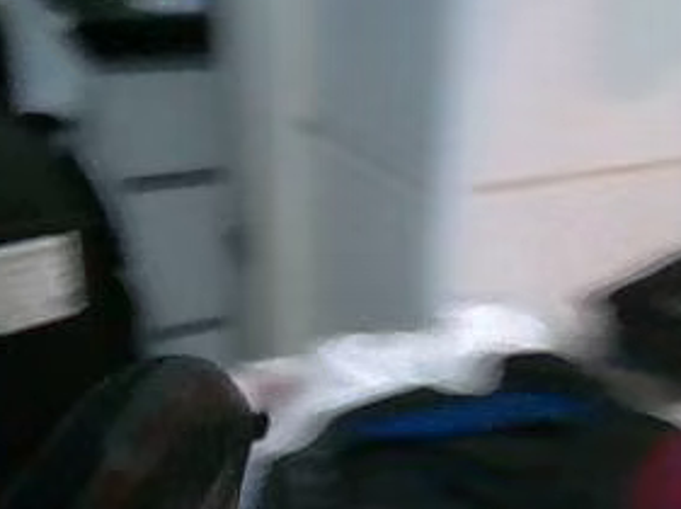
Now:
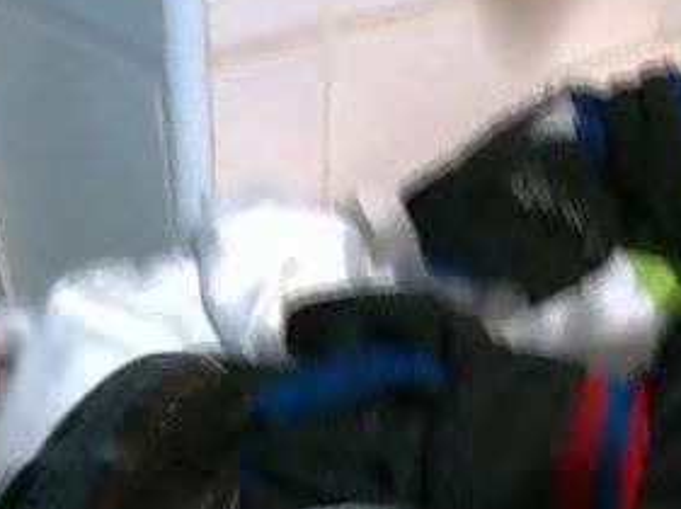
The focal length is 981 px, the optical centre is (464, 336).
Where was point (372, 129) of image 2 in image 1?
[593, 262]
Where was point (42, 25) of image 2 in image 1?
[353, 158]
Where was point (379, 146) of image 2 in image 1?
[598, 277]
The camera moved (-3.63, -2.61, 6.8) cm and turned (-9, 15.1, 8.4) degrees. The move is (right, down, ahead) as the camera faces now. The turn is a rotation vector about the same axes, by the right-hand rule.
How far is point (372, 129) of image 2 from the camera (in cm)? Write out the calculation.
Match in image 1: (593, 262)
Lens distortion: small
Without the rotation = (593, 262) rotated by (9, -15.1, -8.4) degrees = (309, 104)
Disparity in x = 309 - 372 = -63 px
Pixels from centre = 309 - 464 = -155 px
Depth = (focal length · move right - pixels from centre · move ahead) / disparity = (981 · (-3.63) - (-155) · 6.8) / (-63) = (-3561.03 - (-1054)) / (-63) = -2507.03 / (-63) = 39.8 cm
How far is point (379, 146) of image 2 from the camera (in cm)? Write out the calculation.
Match in image 1: (598, 277)
Lens distortion: small
Without the rotation = (598, 277) rotated by (9, -15.1, -8.4) degrees = (316, 119)
Disparity in x = 316 - 379 = -63 px
Pixels from centre = 316 - 464 = -148 px
Depth = (focal length · move right - pixels from centre · move ahead) / disparity = (981 · (-3.63) - (-148) · 6.8) / (-63) = (-3561.03 - (-1006.4)) / (-63) = -2554.63 / (-63) = 40.5 cm
